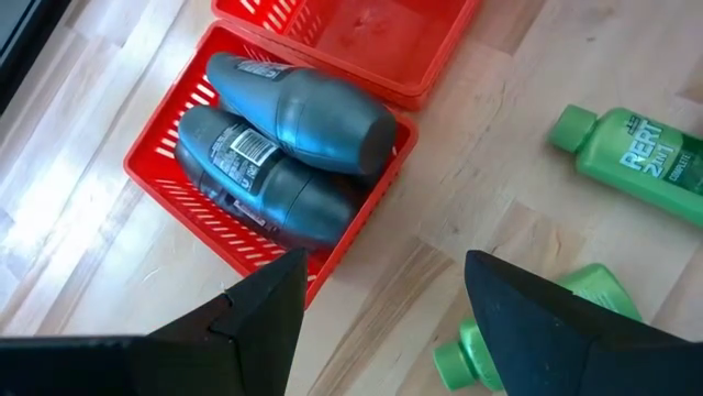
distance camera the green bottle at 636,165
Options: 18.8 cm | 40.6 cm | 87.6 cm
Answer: 18.8 cm
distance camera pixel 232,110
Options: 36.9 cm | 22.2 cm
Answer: 22.2 cm
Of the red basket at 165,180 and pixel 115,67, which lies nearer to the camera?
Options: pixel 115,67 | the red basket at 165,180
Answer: the red basket at 165,180
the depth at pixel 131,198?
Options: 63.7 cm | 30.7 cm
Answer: 30.7 cm
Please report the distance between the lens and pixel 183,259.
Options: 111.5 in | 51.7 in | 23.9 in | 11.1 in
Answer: 11.1 in
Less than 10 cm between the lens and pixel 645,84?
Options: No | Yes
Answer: No
